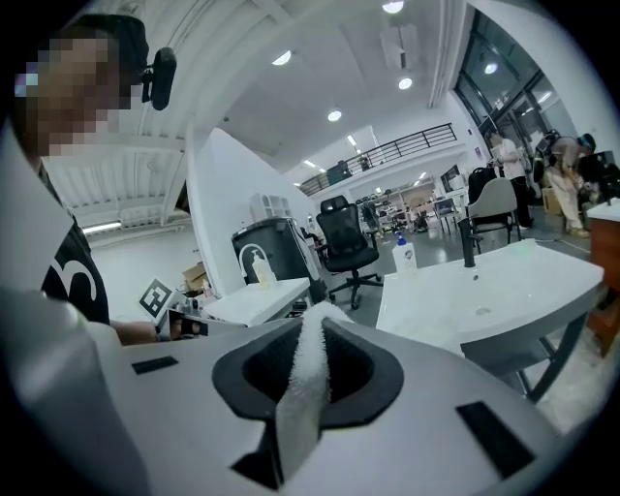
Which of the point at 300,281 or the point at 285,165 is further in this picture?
the point at 285,165

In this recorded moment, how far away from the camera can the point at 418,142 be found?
4172 millimetres

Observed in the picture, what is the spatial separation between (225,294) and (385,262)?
93.60 inches

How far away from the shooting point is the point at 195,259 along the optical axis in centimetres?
369.1

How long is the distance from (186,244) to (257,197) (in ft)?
9.703

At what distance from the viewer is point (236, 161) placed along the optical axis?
2628mm

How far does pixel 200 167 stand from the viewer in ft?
3.882

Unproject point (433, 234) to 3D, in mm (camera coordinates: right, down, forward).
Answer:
(2865, -271, 2855)

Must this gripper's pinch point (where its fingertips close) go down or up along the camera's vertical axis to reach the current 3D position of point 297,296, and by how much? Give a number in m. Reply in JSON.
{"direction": "down", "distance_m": 0.246}

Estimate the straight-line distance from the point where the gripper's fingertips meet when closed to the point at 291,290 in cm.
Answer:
74.5

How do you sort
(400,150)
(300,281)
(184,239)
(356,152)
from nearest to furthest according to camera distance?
(300,281) → (184,239) → (400,150) → (356,152)

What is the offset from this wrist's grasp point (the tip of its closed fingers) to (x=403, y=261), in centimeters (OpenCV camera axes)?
(34.9, 0.2, 38.7)

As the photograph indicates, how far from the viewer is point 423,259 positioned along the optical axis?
180.2 cm

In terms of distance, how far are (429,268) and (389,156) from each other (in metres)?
6.239

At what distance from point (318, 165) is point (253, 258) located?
6145mm

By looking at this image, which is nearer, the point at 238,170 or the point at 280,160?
the point at 238,170

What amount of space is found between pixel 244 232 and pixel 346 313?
120.9 cm

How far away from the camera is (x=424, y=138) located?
4029 mm

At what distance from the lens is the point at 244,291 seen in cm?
109.3

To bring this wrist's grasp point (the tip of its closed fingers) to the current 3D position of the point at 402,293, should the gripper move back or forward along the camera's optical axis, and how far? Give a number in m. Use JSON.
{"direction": "forward", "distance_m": 0.338}

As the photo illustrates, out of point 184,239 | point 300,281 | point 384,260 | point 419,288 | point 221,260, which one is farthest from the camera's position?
point 184,239

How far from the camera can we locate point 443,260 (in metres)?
1.509

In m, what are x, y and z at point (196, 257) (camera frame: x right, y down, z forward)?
(-3.519, 0.329, 3.733)

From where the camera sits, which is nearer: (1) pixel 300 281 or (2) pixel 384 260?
(1) pixel 300 281

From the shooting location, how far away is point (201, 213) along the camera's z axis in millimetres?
1167

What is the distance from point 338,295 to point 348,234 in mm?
725

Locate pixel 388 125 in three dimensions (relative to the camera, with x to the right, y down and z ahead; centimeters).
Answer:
(318.8, -503.3, 459.8)
